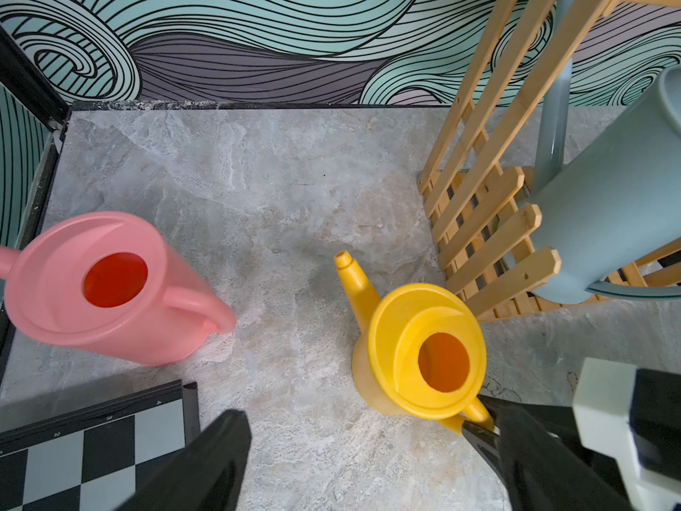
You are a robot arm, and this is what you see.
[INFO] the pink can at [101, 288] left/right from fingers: 20 cm left
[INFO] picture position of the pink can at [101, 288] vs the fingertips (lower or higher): higher
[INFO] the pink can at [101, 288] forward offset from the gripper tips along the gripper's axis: 12 cm
